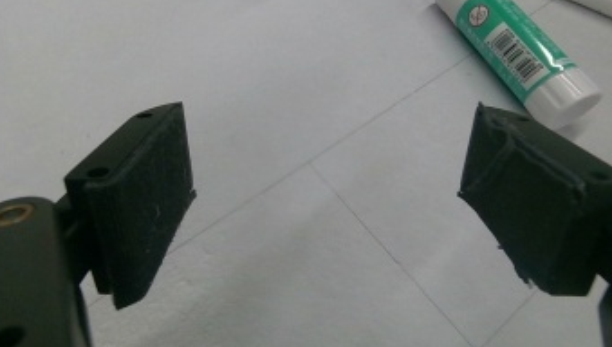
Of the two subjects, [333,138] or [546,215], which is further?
[333,138]

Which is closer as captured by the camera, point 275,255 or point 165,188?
point 165,188

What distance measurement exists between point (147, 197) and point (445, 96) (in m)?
0.148

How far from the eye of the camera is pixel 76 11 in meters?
0.210

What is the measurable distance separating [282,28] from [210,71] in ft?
0.152

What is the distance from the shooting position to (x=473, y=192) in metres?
0.101

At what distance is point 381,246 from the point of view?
0.491 ft

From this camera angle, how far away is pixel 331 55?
0.645 feet

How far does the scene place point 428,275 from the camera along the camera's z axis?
145 millimetres

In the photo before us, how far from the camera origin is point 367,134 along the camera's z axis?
17.4 centimetres

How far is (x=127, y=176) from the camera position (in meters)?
0.074

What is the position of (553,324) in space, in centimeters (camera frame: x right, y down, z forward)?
(8.6, 5.2, 13.7)

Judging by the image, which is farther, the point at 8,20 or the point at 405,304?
the point at 8,20

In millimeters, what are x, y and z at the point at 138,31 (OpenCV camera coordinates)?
(-88, -75, 203)

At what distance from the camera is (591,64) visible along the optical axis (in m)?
0.196

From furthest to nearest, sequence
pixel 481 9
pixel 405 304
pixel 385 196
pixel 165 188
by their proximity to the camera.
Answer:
1. pixel 481 9
2. pixel 385 196
3. pixel 405 304
4. pixel 165 188

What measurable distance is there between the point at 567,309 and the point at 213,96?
0.543 feet

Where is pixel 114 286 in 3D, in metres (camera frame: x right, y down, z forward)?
(-0.038, 0.023, 0.078)

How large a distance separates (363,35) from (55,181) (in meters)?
0.160

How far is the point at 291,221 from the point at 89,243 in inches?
3.44

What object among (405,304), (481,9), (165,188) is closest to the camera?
(165,188)

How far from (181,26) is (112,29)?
3.6 centimetres

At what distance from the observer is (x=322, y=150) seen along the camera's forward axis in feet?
0.557
